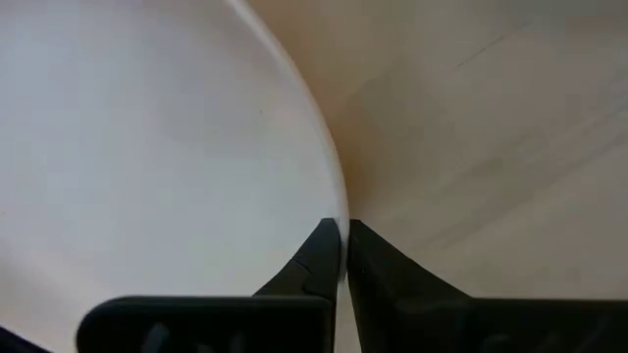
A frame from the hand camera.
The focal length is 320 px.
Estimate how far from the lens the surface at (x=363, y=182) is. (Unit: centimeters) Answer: 11.6
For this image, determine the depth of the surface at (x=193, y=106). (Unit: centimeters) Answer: 11.3
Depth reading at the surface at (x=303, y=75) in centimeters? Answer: 10.0
